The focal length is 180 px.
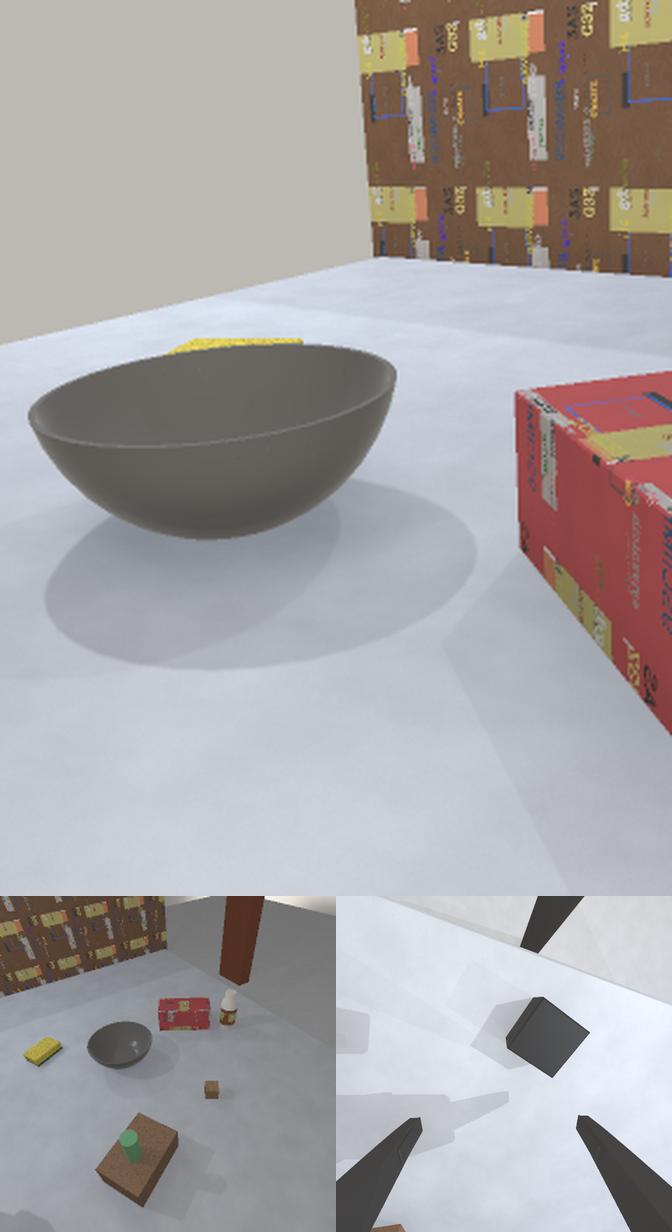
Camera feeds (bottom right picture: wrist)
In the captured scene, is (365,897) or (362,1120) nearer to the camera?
(365,897)

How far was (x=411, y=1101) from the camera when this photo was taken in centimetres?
16.6

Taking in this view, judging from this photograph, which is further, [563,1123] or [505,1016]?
[563,1123]

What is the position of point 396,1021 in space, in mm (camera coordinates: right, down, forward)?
(-83, -33, 143)

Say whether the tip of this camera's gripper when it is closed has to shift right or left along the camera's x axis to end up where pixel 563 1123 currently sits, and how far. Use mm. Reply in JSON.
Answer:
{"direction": "right", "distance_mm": 59}

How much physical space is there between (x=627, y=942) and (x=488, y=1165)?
3.860 ft

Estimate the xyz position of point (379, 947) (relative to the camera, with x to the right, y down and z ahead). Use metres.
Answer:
(-0.085, -0.080, 0.126)

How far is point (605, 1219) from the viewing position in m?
0.224

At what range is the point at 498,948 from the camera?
127 millimetres

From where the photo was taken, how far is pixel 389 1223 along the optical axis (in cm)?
22.0

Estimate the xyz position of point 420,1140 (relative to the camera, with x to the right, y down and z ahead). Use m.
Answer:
(-0.082, 0.075, 0.180)

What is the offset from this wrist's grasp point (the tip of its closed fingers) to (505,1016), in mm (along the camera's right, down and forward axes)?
(4, -71, 34)

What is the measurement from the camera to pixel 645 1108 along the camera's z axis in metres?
0.172

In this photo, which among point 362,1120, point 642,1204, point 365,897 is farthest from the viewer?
point 362,1120

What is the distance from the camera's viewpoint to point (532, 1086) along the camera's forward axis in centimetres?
16.3

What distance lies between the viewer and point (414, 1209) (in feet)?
0.698

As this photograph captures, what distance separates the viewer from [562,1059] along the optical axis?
0.382 ft

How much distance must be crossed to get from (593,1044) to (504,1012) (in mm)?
78

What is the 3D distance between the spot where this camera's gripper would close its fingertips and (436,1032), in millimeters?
87

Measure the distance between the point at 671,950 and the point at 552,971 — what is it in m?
1.226

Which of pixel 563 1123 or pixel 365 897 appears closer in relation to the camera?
pixel 365 897

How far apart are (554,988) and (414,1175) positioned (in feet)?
0.746

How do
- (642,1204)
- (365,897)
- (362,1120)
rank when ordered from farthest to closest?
(362,1120) > (365,897) > (642,1204)

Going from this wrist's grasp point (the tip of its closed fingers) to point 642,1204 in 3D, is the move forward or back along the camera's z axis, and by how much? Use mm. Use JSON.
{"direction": "back", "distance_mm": 48}

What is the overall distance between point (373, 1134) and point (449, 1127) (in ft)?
0.241

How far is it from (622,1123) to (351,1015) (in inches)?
9.90

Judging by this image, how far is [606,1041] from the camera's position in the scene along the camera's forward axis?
15.0 cm
